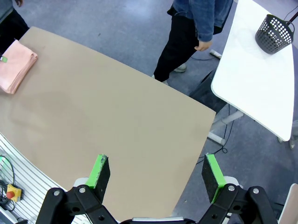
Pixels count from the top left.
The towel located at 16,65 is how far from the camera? Close to 639 mm.
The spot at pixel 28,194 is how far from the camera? Close to 661 mm.
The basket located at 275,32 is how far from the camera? Close to 734 mm.
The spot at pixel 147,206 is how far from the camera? Close to 590 mm.
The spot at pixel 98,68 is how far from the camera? Close to 732 mm.
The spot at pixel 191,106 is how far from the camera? Close to 726 mm.
